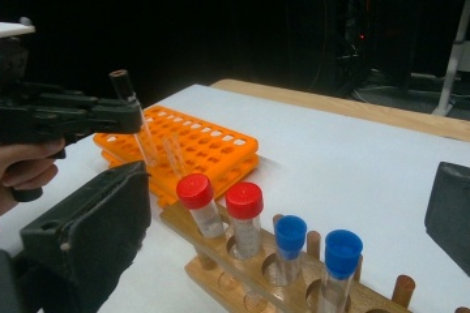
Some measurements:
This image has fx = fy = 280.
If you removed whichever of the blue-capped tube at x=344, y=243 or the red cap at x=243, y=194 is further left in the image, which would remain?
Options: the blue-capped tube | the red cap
the blue-capped tube
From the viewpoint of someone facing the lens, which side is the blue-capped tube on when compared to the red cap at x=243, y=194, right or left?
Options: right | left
left
